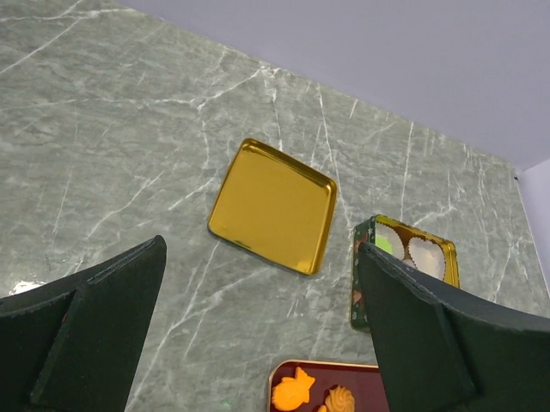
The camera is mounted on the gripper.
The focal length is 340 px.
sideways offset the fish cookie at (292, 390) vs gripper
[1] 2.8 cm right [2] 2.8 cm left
1
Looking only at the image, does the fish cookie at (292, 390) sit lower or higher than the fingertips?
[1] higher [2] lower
2
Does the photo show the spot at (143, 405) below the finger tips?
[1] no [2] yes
2
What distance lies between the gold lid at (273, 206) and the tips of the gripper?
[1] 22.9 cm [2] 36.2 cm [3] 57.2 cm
2
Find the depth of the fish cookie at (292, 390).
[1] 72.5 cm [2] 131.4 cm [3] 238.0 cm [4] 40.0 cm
4
